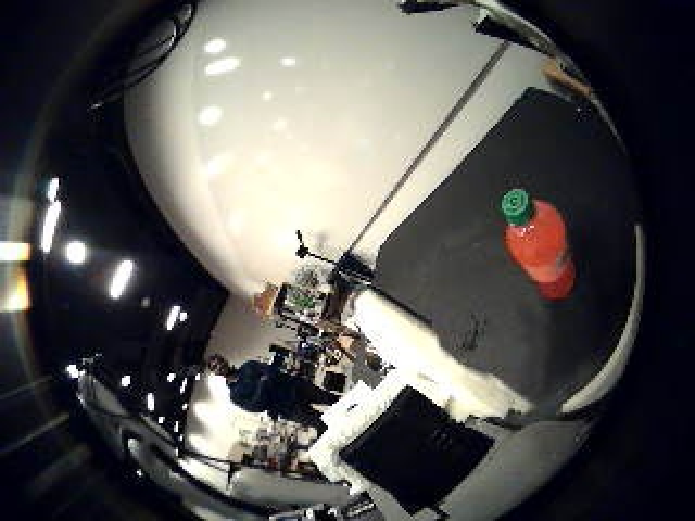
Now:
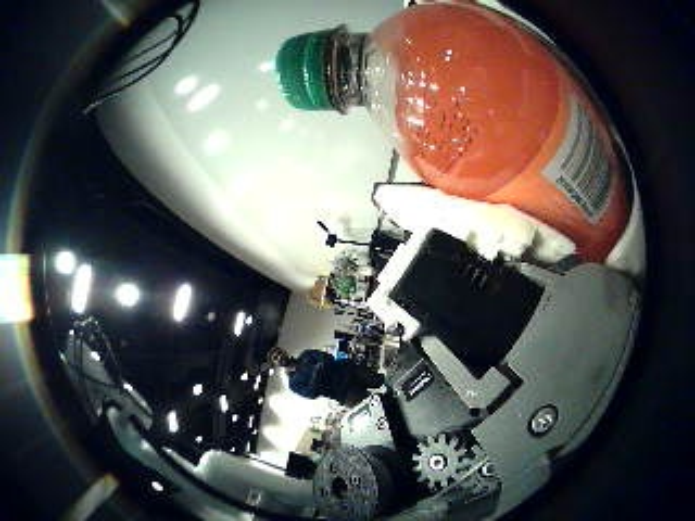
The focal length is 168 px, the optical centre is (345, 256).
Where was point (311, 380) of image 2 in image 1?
[256, 394]
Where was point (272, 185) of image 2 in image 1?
[262, 182]
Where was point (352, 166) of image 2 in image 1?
[351, 191]
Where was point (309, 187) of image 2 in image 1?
[300, 196]
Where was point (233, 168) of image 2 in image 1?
[230, 150]
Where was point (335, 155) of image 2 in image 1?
[340, 176]
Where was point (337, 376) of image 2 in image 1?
[283, 392]
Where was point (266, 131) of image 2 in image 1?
[285, 129]
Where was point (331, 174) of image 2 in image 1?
[328, 191]
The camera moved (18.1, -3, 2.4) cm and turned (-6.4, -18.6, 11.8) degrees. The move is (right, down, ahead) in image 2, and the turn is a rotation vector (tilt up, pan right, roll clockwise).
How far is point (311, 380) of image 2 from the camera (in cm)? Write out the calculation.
Match in image 1: (256, 394)
Lens distortion: too large to triangulate
Depth ≈ 128.6 cm
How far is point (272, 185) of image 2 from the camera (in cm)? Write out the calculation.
Match in image 1: (262, 182)
Lens distortion: too large to triangulate
Depth ≈ 101.1 cm
